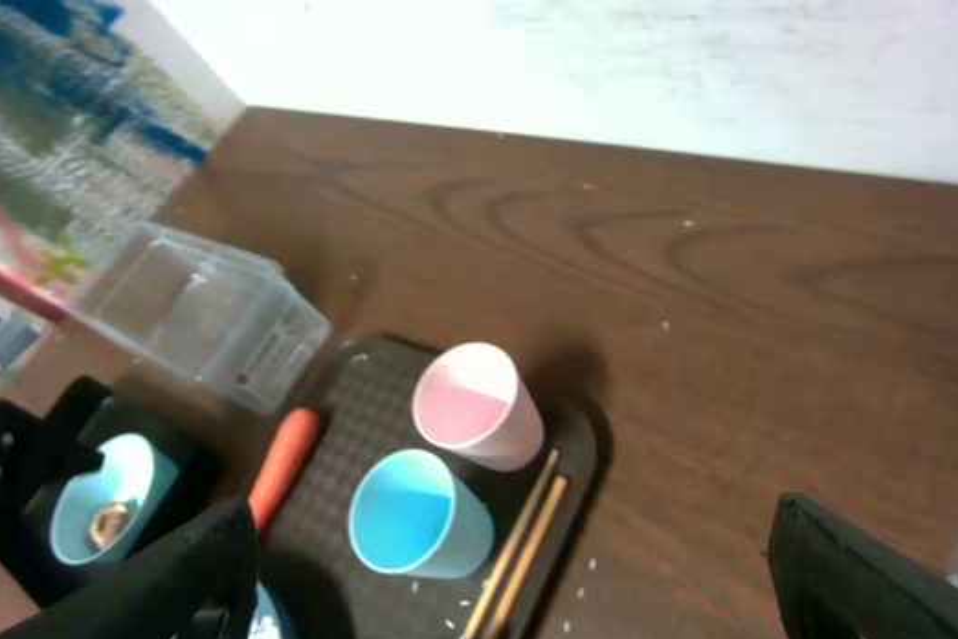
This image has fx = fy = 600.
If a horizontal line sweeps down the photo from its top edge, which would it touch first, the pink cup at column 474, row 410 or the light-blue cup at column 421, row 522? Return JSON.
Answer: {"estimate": "the pink cup"}
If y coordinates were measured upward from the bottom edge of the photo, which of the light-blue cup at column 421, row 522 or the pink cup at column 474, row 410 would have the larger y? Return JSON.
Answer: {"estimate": "the pink cup"}
